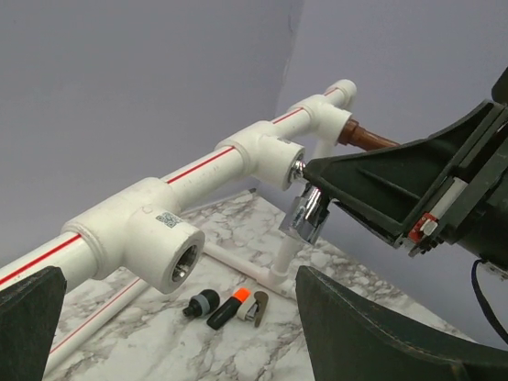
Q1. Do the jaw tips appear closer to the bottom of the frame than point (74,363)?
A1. No.

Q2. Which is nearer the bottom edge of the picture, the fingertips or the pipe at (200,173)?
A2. The fingertips.

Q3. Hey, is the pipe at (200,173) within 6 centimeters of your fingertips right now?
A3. No.

